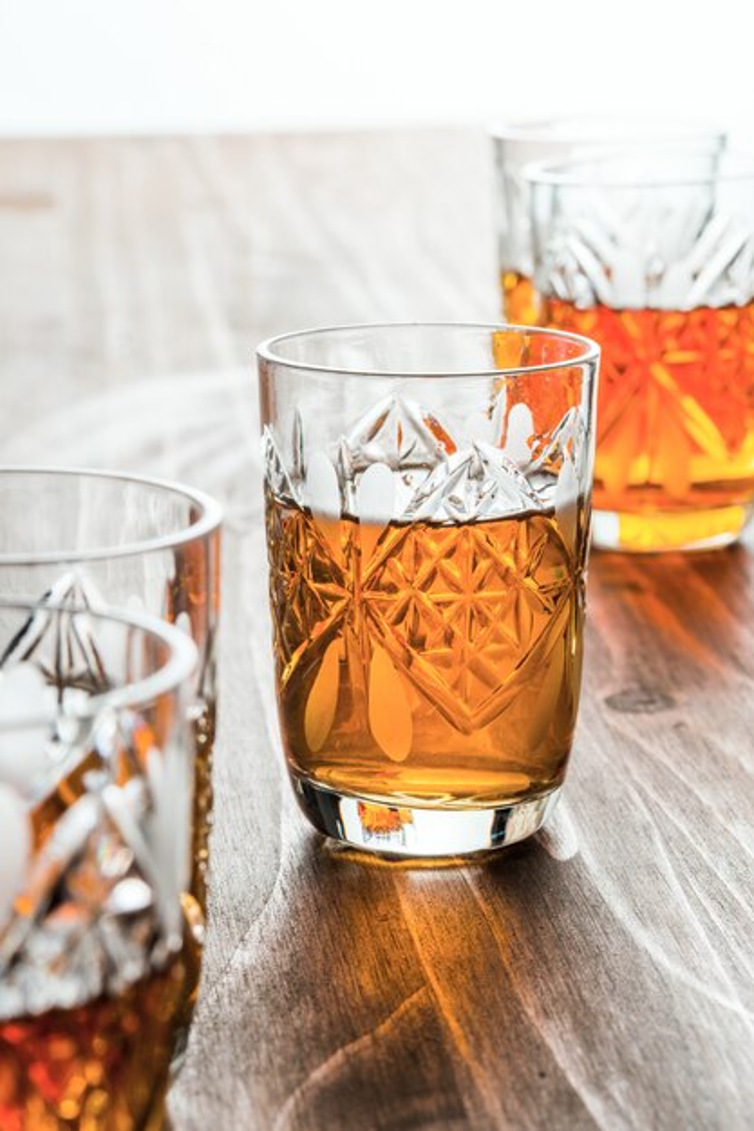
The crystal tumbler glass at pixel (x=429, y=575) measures 0.061m across.
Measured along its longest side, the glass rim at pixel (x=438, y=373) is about 0.067m.
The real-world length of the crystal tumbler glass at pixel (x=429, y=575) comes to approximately 0.103m.
